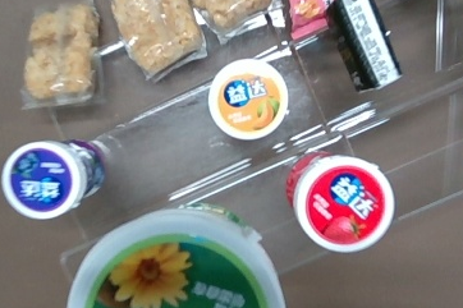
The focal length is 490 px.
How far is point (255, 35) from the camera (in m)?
0.485
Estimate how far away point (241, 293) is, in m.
0.114
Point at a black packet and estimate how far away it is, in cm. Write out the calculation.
Location: (365, 49)
Edges: (339, 49), (385, 29)
Span in the image = sqrt((385 - 339)**2 + (49 - 29)**2) = 50 px
Actual span ~ 3.6 cm
Depth = focal length * actual span / span in the image = 490 * 3.6 / 50 = 35.3 cm
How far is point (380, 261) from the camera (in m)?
0.513
